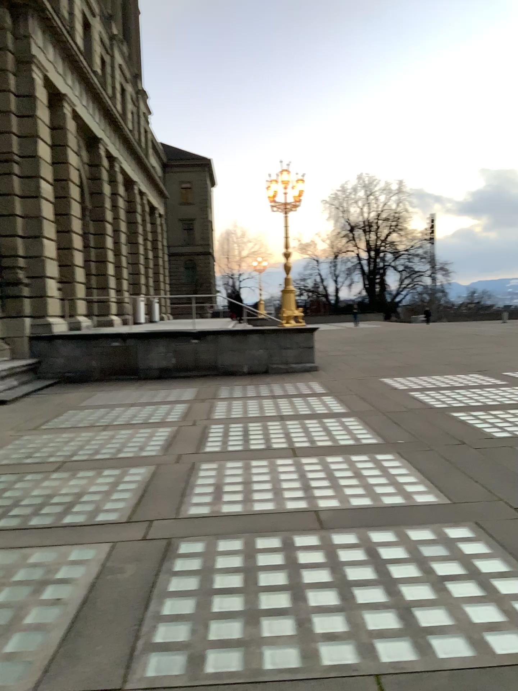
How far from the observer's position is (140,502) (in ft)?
16.2

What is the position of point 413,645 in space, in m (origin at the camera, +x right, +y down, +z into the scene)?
(0.74, 1.46, 2.75)

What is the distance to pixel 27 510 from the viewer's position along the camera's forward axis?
4906mm

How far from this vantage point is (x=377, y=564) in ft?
11.8

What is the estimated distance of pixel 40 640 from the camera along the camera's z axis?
9.57 feet

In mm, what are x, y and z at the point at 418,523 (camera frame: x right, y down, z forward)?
(1170, 1355, 4211)

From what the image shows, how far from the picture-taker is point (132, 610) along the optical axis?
3.18 metres

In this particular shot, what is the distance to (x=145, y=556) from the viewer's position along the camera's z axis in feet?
12.7

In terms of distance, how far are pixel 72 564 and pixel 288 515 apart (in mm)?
1621

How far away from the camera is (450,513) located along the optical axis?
4.38 meters

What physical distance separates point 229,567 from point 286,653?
3.20ft

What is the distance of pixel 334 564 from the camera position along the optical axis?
3.61 m

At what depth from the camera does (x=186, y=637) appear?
2906 mm

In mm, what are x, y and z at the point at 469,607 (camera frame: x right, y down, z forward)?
(1124, 1431, 3066)
